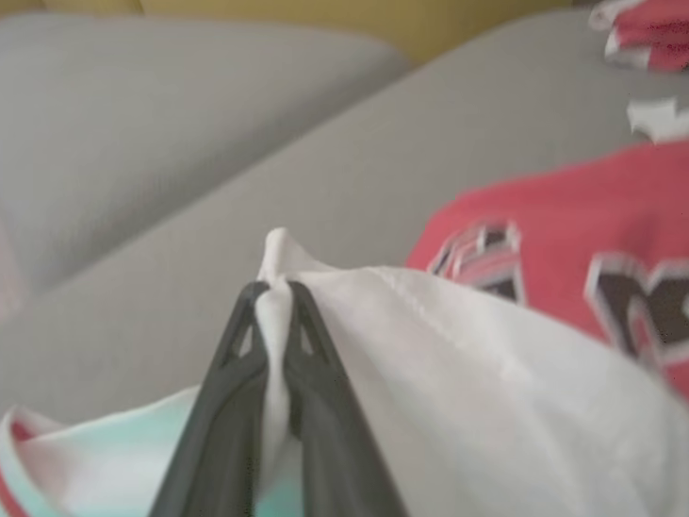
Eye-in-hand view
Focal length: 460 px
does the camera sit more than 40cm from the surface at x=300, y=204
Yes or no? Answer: no
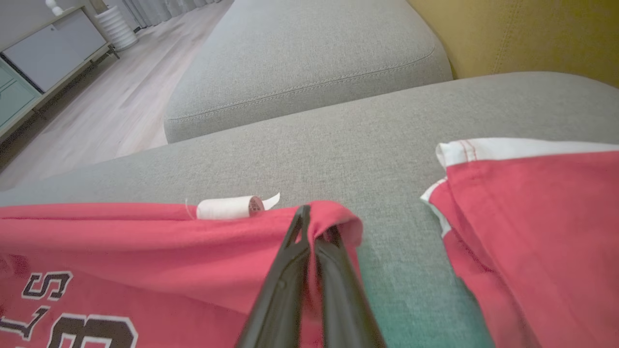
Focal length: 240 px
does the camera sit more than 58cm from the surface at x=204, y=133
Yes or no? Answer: no
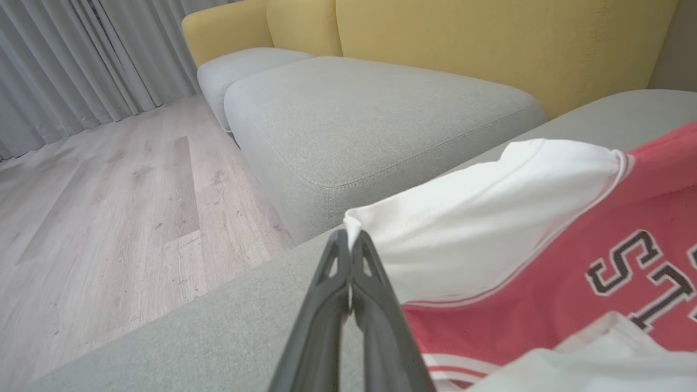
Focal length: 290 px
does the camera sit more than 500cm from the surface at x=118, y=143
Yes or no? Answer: no
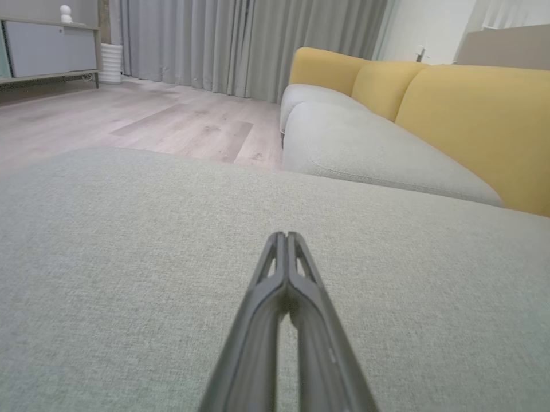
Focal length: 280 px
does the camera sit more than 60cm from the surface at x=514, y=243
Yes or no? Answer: no
